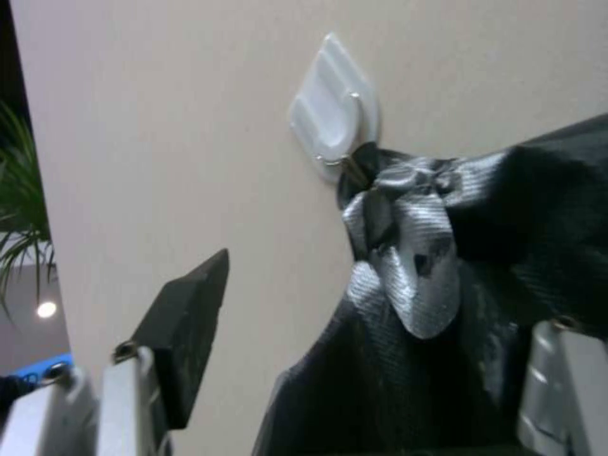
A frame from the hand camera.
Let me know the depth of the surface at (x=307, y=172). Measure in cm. 17.0
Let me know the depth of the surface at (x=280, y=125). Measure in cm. 18.2
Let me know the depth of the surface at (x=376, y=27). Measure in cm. 13.7
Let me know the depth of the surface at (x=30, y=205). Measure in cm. 103.2
